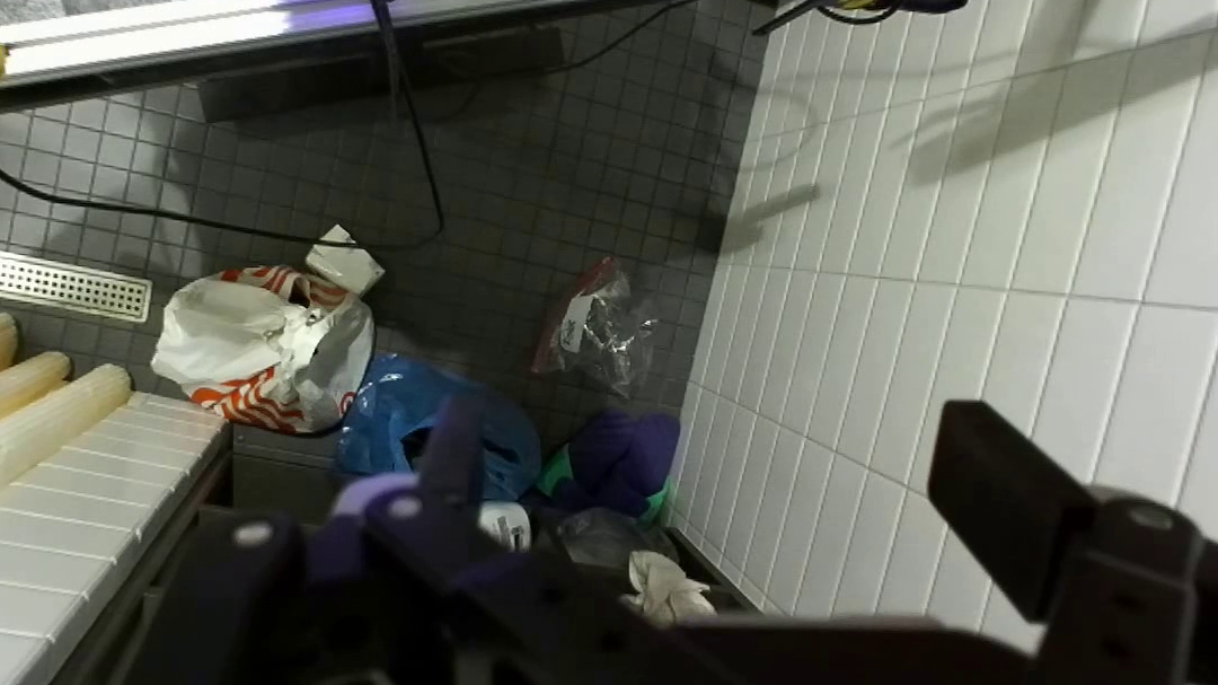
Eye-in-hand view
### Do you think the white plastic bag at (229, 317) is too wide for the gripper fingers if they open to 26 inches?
nope

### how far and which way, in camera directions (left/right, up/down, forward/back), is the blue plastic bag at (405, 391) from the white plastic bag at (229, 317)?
right: 9.6 inches, down: 4.5 inches and forward: 3.2 inches

